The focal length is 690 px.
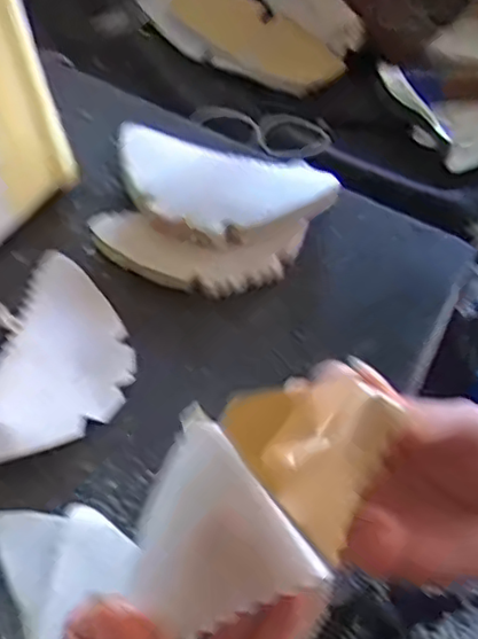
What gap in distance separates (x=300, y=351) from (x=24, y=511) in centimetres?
18.1

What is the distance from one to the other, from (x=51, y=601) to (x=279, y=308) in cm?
21.4

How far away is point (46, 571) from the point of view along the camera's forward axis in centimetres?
34.3

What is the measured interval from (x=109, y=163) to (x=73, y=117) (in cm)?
5.4

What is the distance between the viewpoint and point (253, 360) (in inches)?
16.47

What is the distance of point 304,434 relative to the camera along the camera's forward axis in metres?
0.232

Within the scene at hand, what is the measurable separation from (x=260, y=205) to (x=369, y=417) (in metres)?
0.233

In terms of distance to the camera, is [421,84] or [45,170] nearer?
[45,170]

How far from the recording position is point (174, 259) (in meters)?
0.437

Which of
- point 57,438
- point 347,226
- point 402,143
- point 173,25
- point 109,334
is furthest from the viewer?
point 173,25

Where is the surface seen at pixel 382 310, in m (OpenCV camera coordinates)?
(0.095, -0.006, 0.451)

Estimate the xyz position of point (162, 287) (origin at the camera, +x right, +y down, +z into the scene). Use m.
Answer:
(-0.048, -0.020, 0.443)

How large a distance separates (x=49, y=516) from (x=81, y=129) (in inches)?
11.22

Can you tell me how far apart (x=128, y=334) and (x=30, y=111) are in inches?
5.46

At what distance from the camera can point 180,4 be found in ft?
2.006

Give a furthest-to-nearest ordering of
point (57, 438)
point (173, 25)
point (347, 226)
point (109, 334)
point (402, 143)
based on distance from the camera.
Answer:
point (173, 25) > point (402, 143) > point (347, 226) > point (109, 334) > point (57, 438)

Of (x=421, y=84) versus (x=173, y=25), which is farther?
(x=173, y=25)

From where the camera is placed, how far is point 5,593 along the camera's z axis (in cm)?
34.3

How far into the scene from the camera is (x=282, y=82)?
55.9cm

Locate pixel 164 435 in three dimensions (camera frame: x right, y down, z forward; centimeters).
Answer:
(-4.1, 6.5, 38.7)

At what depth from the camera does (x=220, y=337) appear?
42.6 cm

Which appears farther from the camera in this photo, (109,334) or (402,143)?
(402,143)

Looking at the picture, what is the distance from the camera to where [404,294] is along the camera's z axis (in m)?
0.459
